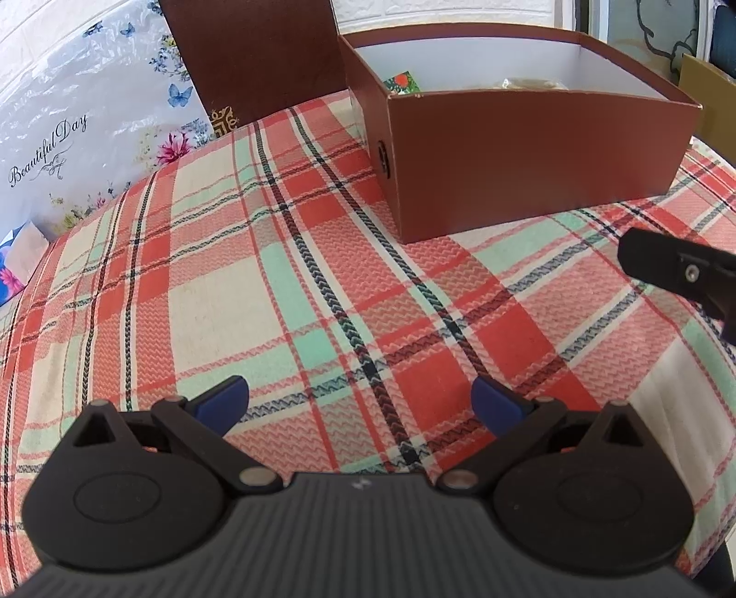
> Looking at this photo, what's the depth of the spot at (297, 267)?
I'd estimate 23.5 cm.
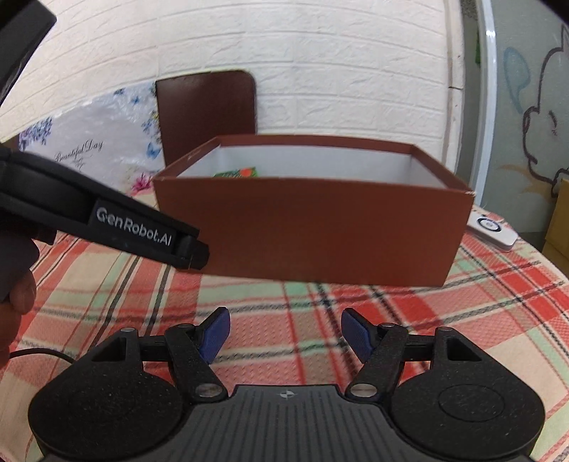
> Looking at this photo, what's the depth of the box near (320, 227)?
I'd estimate 21.7 cm.
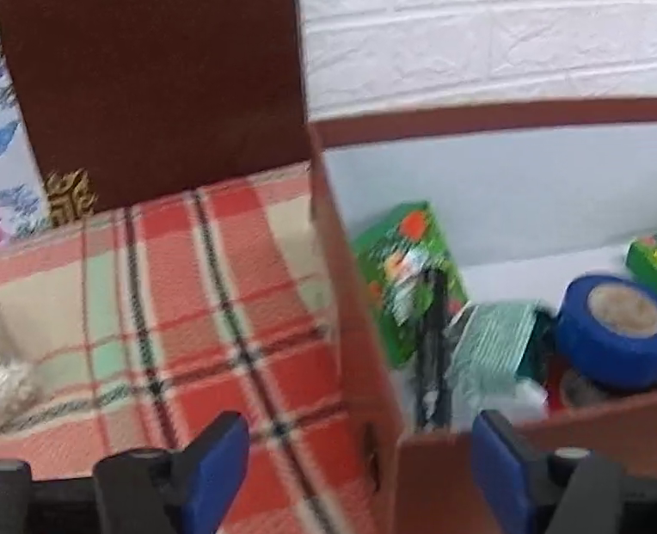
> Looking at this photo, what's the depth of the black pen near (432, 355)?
I'd estimate 29.3 cm.
